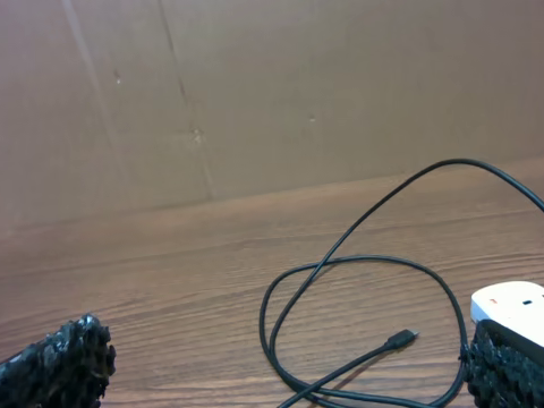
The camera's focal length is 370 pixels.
Prompt: Depth to point (91, 275), please. Tell me briefly.
Response: 503 millimeters.

Prompt: depth of point (517, 24)
Answer in a sentence.
Response: It's 509 millimeters away.

Prompt: How far is point (532, 17) from where the picture was taken? Tell me briefly.
Response: Somewhere near 504 millimeters.

Prompt: How far is point (195, 300) from me, looking through this camera? Tell me briefly.
Response: 413 millimeters or so.

Prompt: i need the depth for point (266, 112)
Tell me briefly.
Response: 591 millimeters or so.

Prompt: How far is point (186, 74) from where the picture was taken? Answer in a sentence.
Response: It's 578 millimeters away.

